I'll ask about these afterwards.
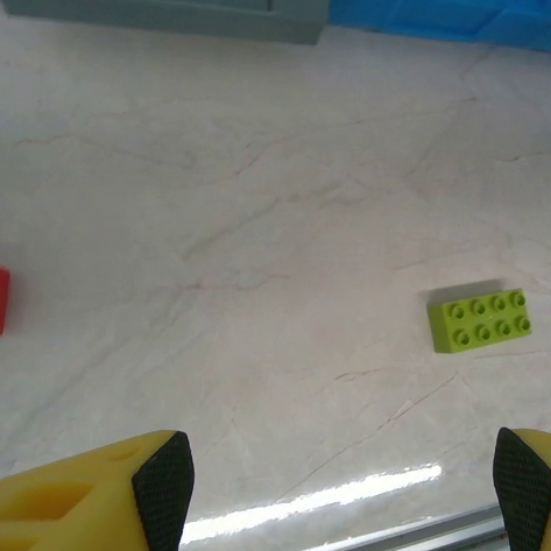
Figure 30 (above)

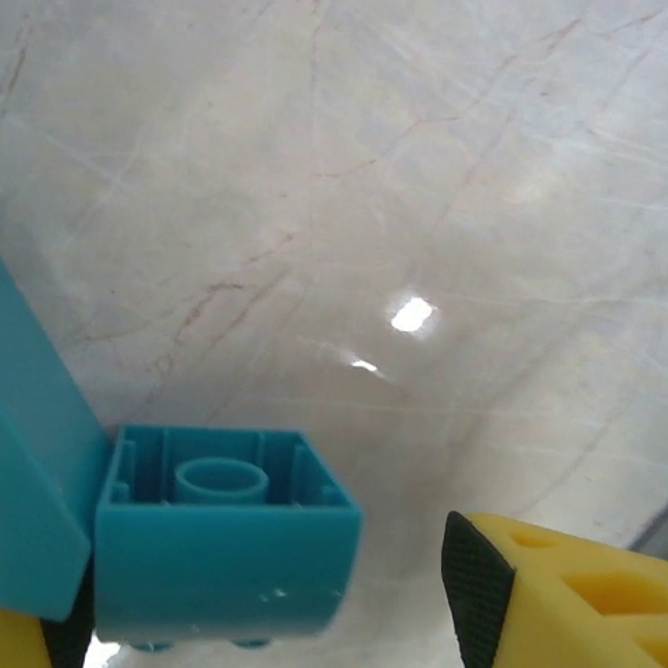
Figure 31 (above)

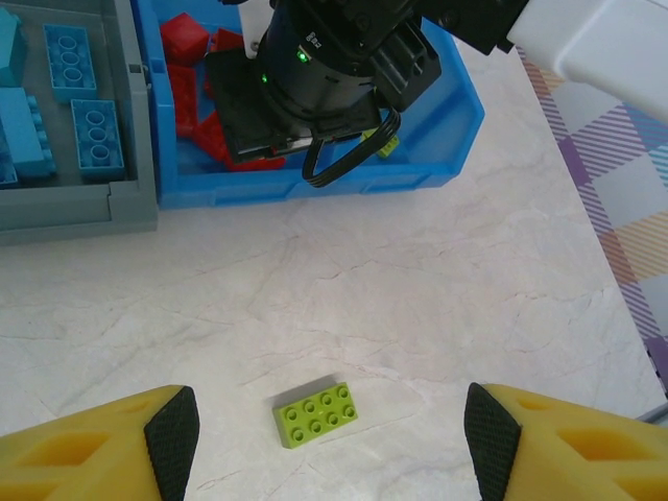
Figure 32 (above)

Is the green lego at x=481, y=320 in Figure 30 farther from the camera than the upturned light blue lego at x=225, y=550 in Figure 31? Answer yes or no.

yes

